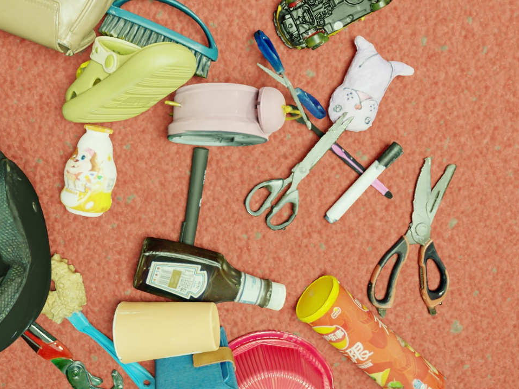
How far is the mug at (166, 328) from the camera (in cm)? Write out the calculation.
Edge pixels: (112, 330), (219, 330)
Actual span across the view ≈ 13.6 cm
Span in pixels = 219 - 112 = 107 px
Focal length ≈ 500 px
Distance from the camera = focal length · actual span / span in pixels = 500 · 13.6 / 107 = 63.6 cm
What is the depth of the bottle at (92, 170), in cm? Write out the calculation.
Edge pixels: (99, 125), (82, 215)
Actual span across the view ≈ 11.3 cm
Span in pixels = √((99 - 82)² + (215 - 125)²) = 92 px
Distance from the camera = focal length · actual span / span in pixels = 500 · 11.3 / 92 = 61.4 cm
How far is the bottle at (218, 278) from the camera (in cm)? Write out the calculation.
Edge pixels: (138, 261), (285, 298)
Actual span across the view ≈ 19.7 cm
Span in pixels = √((285 - 138)² + (298 - 261)²) = 152 px
Distance from the camera = focal length · actual span / span in pixels = 500 · 19.7 / 152 = 64.8 cm
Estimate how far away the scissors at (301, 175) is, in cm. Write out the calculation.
Edge pixels: (345, 115), (268, 226)
Actual span across the view ≈ 17.1 cm
Span in pixels = √((345 - 268)² + (226 - 115)²) = 135 px
Distance from the camera = focal length · actual span / span in pixels = 500 · 17.1 / 135 = 63.3 cm
